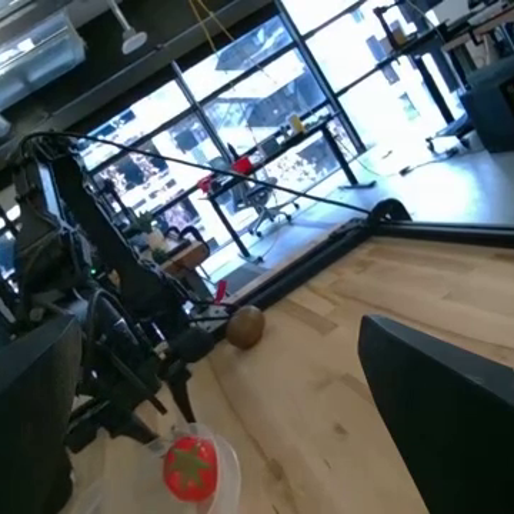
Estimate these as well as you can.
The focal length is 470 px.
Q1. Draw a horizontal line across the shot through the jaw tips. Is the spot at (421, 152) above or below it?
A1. In the shot, the spot at (421, 152) is above the jaw tips.

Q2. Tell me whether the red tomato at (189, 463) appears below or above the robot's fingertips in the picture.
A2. In the picture, the red tomato at (189, 463) is below the robot's fingertips.

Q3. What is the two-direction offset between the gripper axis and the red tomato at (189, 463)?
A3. Relative to where the gripper currently aims, the red tomato at (189, 463) lies 1.1 cm left and 26.0 cm down.

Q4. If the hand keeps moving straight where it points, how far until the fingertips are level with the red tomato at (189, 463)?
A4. The remaining forward travel before the fingers are even with the red tomato at (189, 463) is 22.2 cm.

